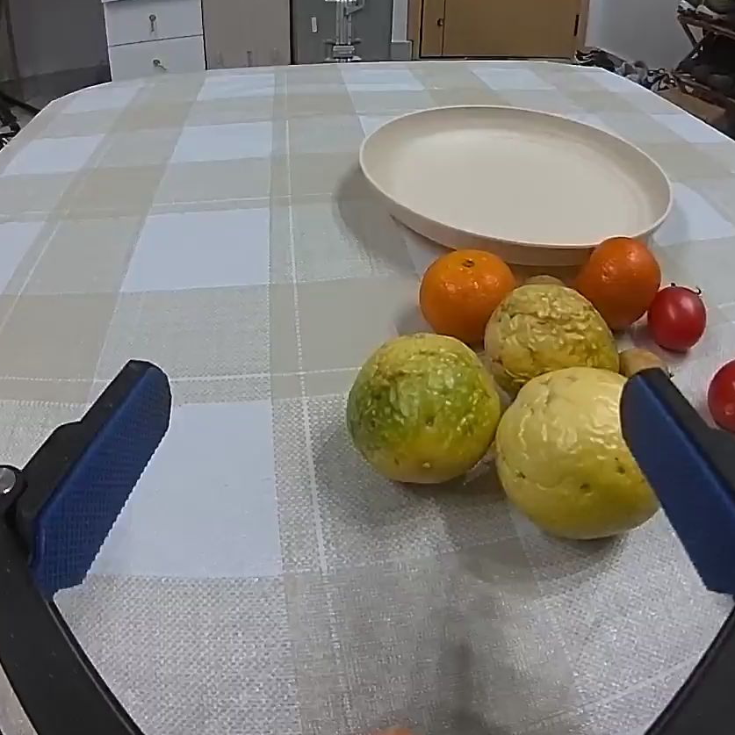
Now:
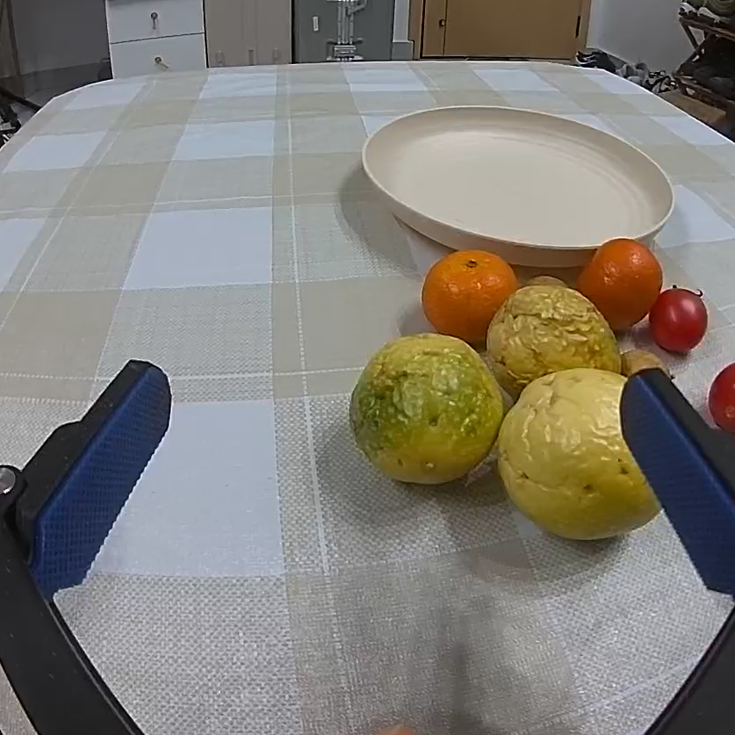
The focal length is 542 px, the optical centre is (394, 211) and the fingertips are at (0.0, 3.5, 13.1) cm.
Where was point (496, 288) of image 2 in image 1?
[493, 287]
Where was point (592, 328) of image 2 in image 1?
[589, 327]
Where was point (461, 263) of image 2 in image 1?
[458, 263]
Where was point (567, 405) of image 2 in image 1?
[564, 404]
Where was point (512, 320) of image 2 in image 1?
[509, 320]
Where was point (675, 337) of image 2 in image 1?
[674, 335]
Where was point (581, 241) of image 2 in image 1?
[579, 240]
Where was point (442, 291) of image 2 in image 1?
[439, 291]
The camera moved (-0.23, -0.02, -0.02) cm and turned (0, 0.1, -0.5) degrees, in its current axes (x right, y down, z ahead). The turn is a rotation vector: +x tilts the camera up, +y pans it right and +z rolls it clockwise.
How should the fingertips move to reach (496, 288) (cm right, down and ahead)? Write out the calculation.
In image 1: (493, 287)
Lens distortion: small
Corrected for the turn = (493, 287) rotated by (0, -0.1, 0.5) degrees = (491, 288)
Shift in x = 491 - 496 = -5 px, too small to triangulate
Estimated depth ≈ 26.6 cm
Right of the camera ≈ 5.1 cm
Down from the camera ≈ 3.9 cm
From the fingertips = (right, down, depth) - fingertips = (5.1, 3.9, 26.6) - (0.0, 3.5, 13.1) = (5.1, 0.4, 13.5) cm
Between the fingers? no
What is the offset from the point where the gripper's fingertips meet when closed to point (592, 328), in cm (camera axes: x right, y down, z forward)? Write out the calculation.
In image 1: (589, 327)
Lens distortion: too large to triangulate
Estimated depth ≈ 21.7 cm
Right of the camera ≈ 8.5 cm
Down from the camera ≈ 5.0 cm
From the fingertips = (right, down, depth) - fingertips = (8.5, 5.0, 21.7) - (0.0, 3.5, 13.1) = (8.5, 1.5, 8.6) cm
Between the fingers? no
